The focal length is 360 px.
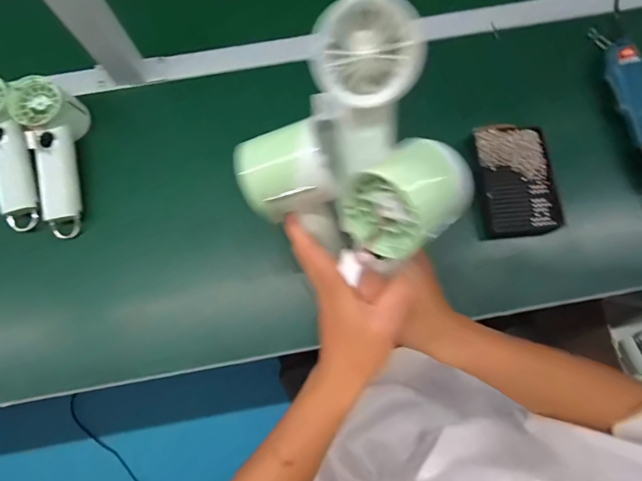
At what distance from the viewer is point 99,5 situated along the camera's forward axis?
16.73 inches

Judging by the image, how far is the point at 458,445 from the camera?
33.9 cm

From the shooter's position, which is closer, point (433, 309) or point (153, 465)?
point (433, 309)

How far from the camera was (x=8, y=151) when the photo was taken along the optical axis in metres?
0.45

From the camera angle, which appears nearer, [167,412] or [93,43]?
[93,43]

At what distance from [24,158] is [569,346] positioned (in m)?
0.99

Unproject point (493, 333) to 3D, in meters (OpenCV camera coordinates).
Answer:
(0.171, 0.092, 0.355)

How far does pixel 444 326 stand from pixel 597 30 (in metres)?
0.49

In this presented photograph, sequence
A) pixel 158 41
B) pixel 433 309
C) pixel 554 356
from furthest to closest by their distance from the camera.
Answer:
pixel 158 41, pixel 554 356, pixel 433 309

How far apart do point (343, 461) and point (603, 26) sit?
668 millimetres

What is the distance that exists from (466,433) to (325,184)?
11.48 inches

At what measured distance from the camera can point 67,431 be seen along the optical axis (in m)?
1.06

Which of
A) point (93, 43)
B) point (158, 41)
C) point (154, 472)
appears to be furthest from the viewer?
point (154, 472)

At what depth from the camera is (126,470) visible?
1041mm

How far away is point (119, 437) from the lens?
1.06 metres

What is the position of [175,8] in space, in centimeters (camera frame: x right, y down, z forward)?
(-35.4, -56.8, 87.9)

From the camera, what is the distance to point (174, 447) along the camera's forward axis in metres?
1.03

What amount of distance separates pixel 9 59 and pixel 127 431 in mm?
998

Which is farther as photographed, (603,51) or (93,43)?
(603,51)

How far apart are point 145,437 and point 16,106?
3.134 feet

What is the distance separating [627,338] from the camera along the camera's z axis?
2.605 feet

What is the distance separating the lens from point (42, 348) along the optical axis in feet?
1.58

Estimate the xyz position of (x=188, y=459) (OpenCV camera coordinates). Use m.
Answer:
(-0.371, 0.617, 1.013)
